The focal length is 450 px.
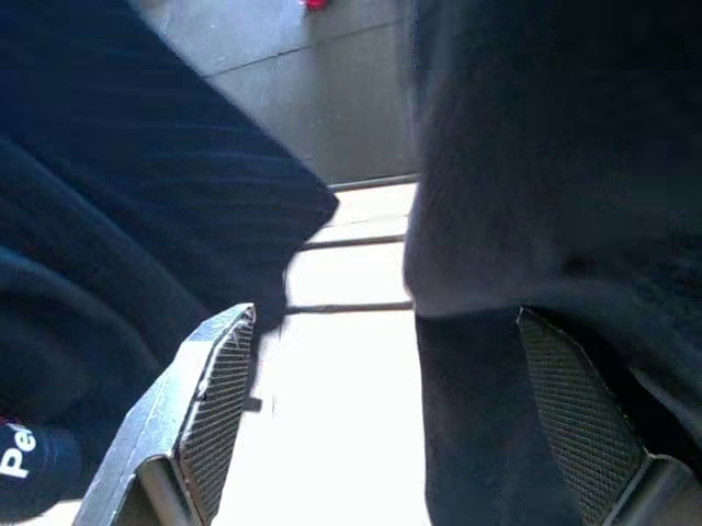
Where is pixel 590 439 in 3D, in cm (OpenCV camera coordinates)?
(4.1, 3.1, 7.6)

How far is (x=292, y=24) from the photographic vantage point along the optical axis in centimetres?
105.8

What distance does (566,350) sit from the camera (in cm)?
8.4

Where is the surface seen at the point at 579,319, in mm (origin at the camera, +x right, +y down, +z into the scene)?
(46, 13, 90)

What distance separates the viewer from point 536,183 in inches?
3.07

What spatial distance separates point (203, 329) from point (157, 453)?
30 mm

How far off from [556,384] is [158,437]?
7.3cm

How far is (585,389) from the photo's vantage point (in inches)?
3.09

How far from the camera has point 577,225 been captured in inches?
2.86

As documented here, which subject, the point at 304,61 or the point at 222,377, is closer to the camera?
the point at 222,377

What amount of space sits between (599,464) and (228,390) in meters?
0.066

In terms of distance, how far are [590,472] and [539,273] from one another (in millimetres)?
36

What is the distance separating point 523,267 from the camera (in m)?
0.090

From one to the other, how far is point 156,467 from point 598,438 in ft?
0.229

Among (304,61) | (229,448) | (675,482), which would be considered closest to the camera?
(675,482)

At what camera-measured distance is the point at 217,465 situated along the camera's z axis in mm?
79

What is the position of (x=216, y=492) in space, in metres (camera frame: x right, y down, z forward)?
(-0.024, 0.042, 0.079)

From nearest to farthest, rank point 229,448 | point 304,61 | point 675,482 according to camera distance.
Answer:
1. point 675,482
2. point 229,448
3. point 304,61

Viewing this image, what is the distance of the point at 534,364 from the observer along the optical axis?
0.317 feet

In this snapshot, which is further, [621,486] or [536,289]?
[536,289]

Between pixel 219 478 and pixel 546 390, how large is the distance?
0.066 m

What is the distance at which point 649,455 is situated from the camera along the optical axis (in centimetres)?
6.3

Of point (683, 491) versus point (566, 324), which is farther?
point (566, 324)
